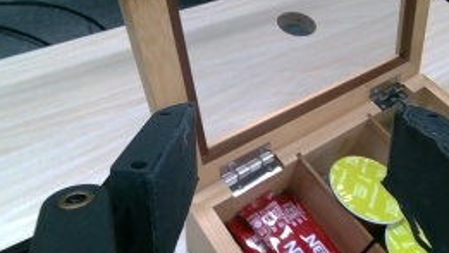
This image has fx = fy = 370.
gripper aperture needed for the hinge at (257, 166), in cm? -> approximately 1.8cm
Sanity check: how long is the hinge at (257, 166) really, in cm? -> approximately 3.8cm
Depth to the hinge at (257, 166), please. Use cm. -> approximately 23.9cm
